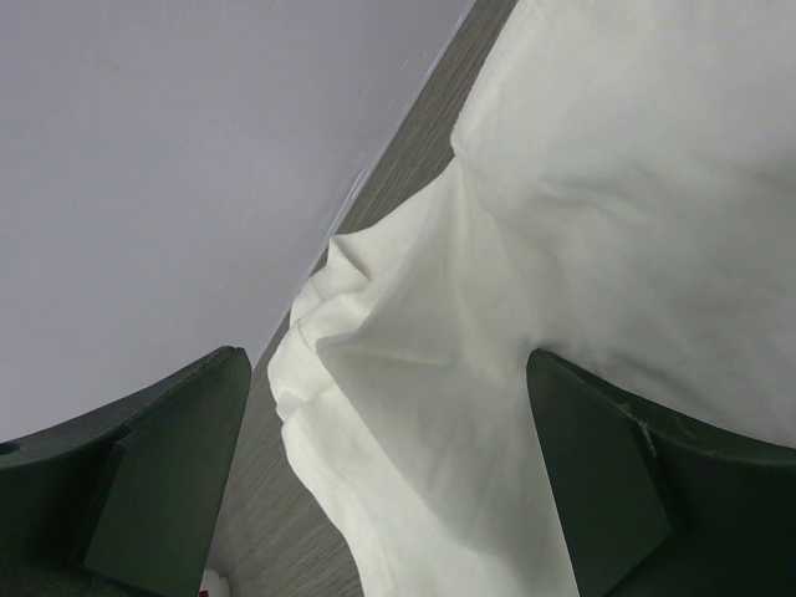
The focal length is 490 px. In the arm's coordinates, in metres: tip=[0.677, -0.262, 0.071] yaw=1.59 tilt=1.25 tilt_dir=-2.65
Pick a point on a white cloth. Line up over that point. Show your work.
White cloth: pixel (606, 224)
Going straight down, the gripper lands at: (442, 361)
Error right in the picture ≈ 0.059 m
Error up in the picture ≈ 0.033 m
Picture right, in the arm's axes = (cos(yaw), sin(yaw)) = (cos(1.59), sin(1.59)) = (-0.019, 1.000)
Picture up, in the arm's axes = (-sin(yaw), cos(yaw)) = (-1.000, -0.019)
Move = error right · picture right + error up · picture up = 0.059 · (-0.019, 1.000) + 0.033 · (-1.000, -0.019) = (-0.034, 0.058) m
Goal = tip + move = (0.677, -0.262) + (-0.034, 0.058) = (0.643, -0.204) m
Distance to move = √((-0.034)² + 0.058²) = 0.067 m
Lined up before the move (within 0.02 m)? 0.067 ≥ 0.02, so no
